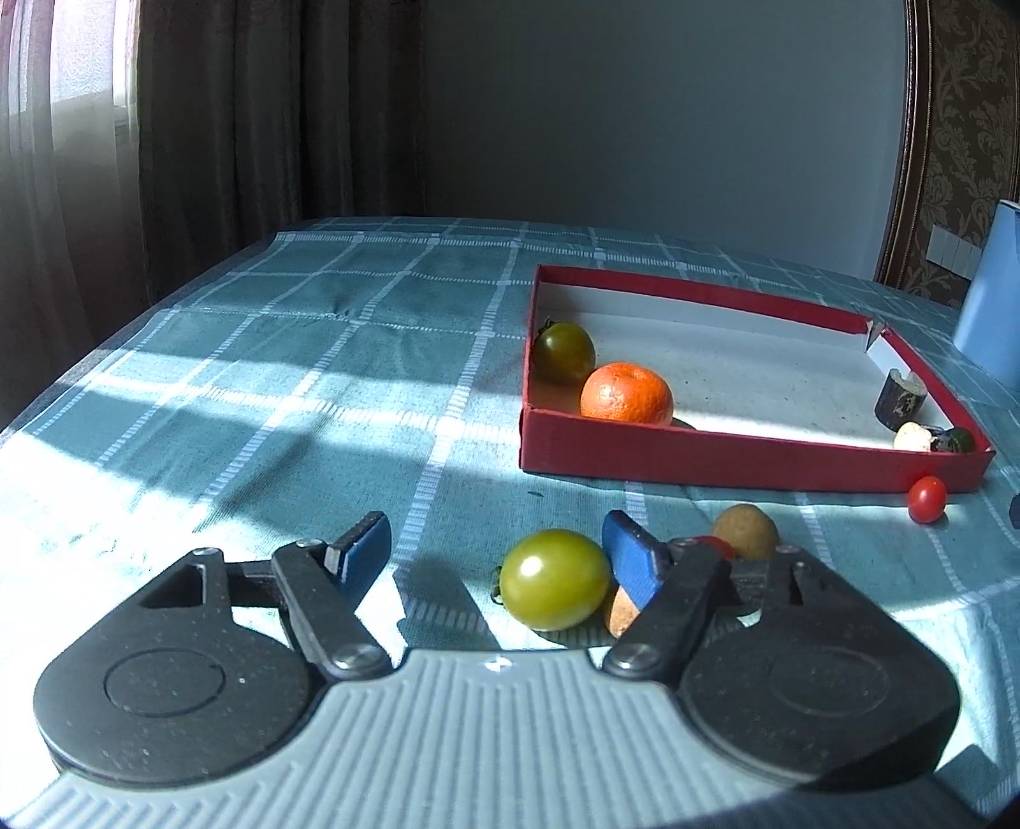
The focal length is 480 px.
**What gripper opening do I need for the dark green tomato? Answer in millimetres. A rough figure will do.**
~34 millimetres

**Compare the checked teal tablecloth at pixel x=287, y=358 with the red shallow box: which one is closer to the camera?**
The red shallow box

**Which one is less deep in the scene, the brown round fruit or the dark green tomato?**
The brown round fruit

